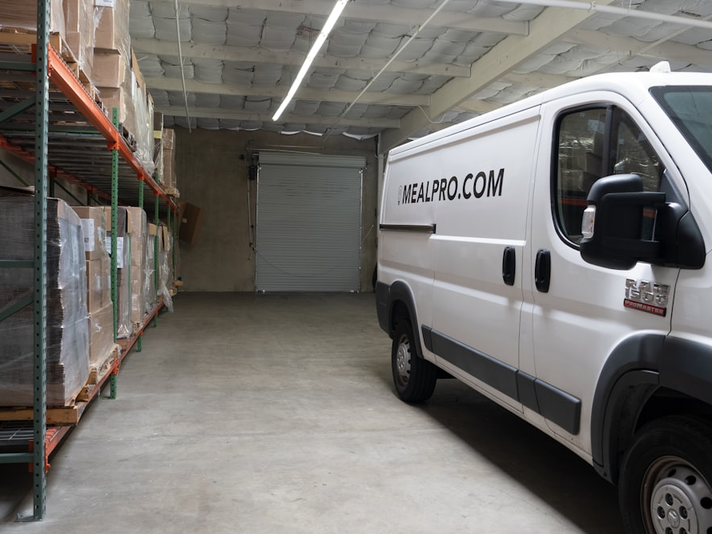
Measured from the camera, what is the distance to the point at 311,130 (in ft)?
50.7

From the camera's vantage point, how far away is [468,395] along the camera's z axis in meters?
5.51

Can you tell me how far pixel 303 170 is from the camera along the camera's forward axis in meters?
15.6

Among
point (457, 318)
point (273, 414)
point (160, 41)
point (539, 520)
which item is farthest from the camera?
point (160, 41)

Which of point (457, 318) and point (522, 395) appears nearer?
point (522, 395)

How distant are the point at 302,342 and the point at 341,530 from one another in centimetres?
543

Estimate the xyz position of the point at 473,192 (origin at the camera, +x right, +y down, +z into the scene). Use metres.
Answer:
(0.75, -0.48, 3.84)

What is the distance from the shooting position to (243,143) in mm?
15350

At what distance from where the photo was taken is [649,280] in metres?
2.28

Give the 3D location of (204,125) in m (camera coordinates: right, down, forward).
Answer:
(-3.77, -3.53, 14.87)

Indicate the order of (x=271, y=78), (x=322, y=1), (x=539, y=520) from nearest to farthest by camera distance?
1. (x=539, y=520)
2. (x=322, y=1)
3. (x=271, y=78)

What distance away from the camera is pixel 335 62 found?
9334 millimetres

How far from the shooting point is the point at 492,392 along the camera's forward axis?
3.60 m

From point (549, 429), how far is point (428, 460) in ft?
3.45

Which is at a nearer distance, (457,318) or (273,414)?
(457,318)

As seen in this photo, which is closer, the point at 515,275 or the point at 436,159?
the point at 515,275

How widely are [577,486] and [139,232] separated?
5078mm

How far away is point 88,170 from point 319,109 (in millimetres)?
7052

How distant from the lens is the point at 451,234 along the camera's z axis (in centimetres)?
413

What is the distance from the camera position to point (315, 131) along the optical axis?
614 inches

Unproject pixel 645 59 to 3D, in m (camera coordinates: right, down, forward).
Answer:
(4.29, -3.07, 8.89)

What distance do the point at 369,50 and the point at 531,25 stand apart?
2543 mm

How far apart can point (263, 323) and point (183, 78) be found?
425 centimetres
